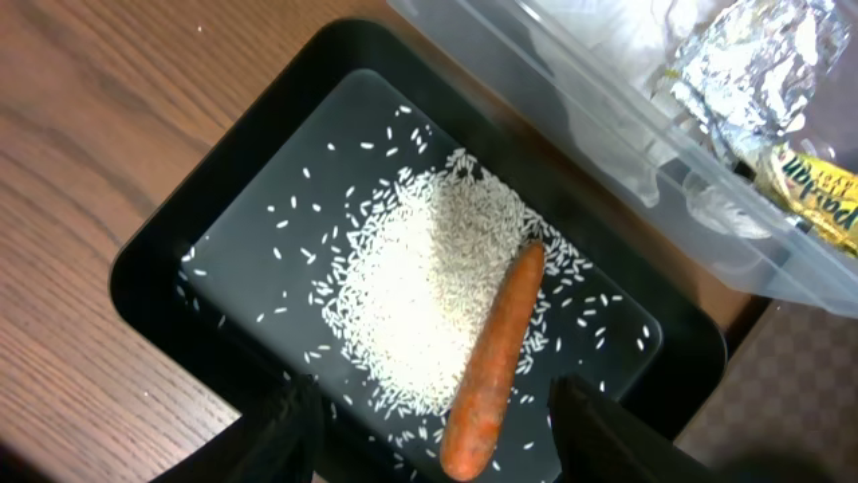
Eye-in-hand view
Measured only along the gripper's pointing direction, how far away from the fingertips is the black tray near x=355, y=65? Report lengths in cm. 19.2
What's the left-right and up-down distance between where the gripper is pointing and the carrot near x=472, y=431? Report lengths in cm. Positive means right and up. 2.1, -11.5
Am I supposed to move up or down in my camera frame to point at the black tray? up
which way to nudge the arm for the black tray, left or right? left
